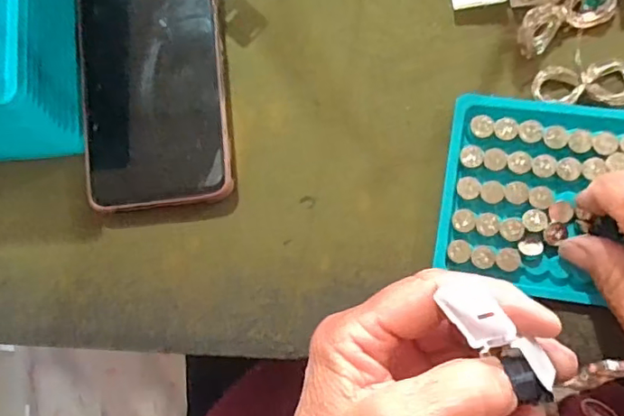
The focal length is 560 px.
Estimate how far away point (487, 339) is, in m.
0.202
